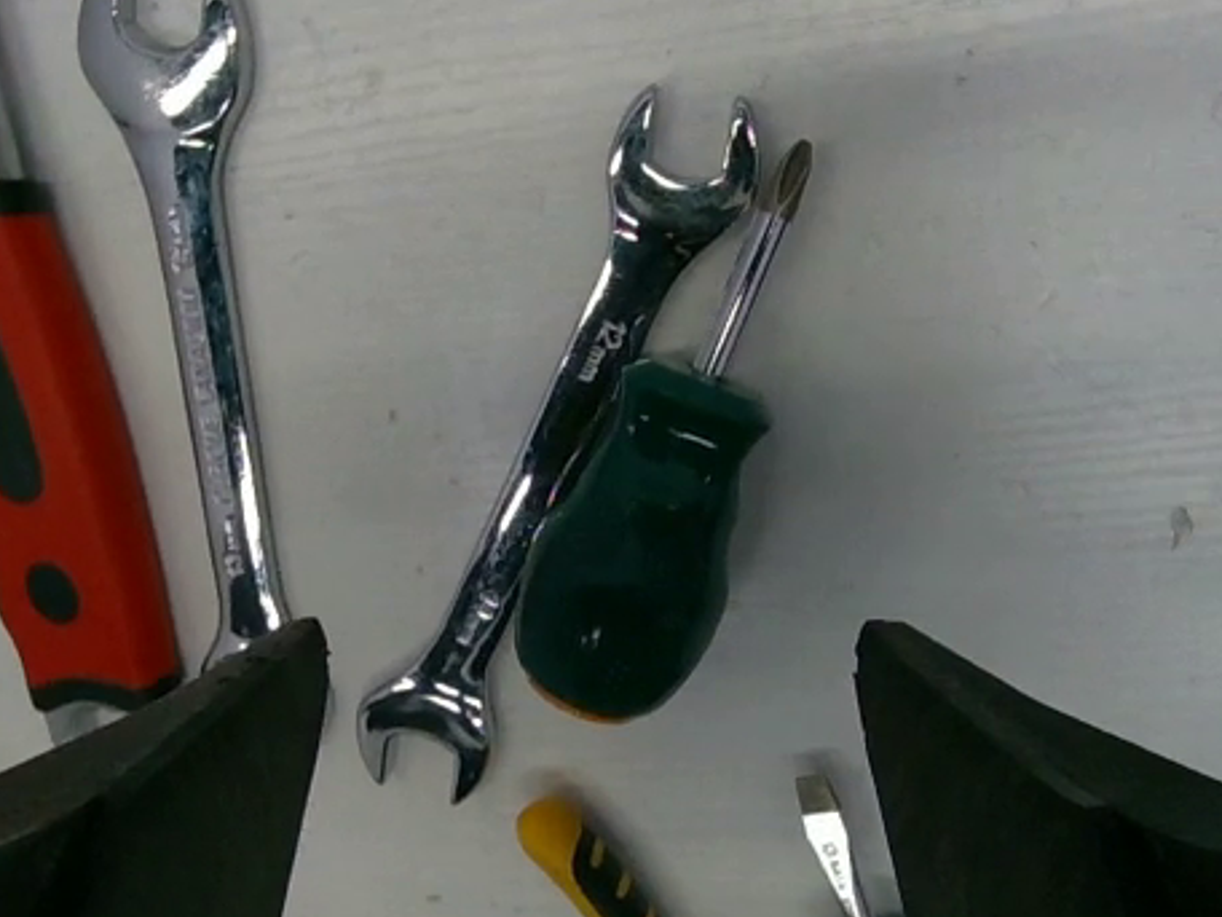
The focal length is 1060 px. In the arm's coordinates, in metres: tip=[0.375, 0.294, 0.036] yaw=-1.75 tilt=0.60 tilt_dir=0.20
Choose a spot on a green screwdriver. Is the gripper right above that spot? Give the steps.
Green screwdriver: at (625, 585)
Where the gripper would land: (616, 606)
Offset right in the picture: about 0.001 m
Offset up in the picture: about 0.003 m
Picture right, in the arm's axes = (cos(yaw), sin(yaw)) = (cos(-1.75), sin(-1.75)) = (-0.178, -0.984)
Picture up, in the arm's axes = (-sin(yaw), cos(yaw)) = (0.984, -0.178)
Move = offset right * picture right + offset up * picture up = 0.001 * (-0.178, -0.984) + 0.003 * (0.984, -0.178) = (0.003, -0.002) m
New position = tip + move = (0.375, 0.294) + (0.003, -0.002) = (0.378, 0.292) m
Distance to move = sqrt(0.003^2 + (-0.002)^2) = 0.004 m
Lined up (within 0.02 m)? 0.004 < 0.02, so yes
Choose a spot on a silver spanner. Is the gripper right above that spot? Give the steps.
Silver spanner: at (668, 218)
Where the gripper would land: (616, 606)
Offset right in the picture: about 0.004 m
Offset up in the picture: about 0.059 m
Picture right, in the arm's axes = (cos(yaw), sin(yaw)) = (cos(-1.75), sin(-1.75)) = (-0.178, -0.984)
Picture up, in the arm's axes = (-sin(yaw), cos(yaw)) = (0.984, -0.178)
Move = offset right * picture right + offset up * picture up = 0.004 * (-0.178, -0.984) + 0.059 * (0.984, -0.178) = (0.057, -0.014) m
New position = tip + move = (0.375, 0.294) + (0.057, -0.014) = (0.432, 0.280) m
Distance to move = sqrt(0.057^2 + (-0.014)^2) = 0.059 m
Lined up (within 0.02 m)? 0.059 >= 0.02, so no
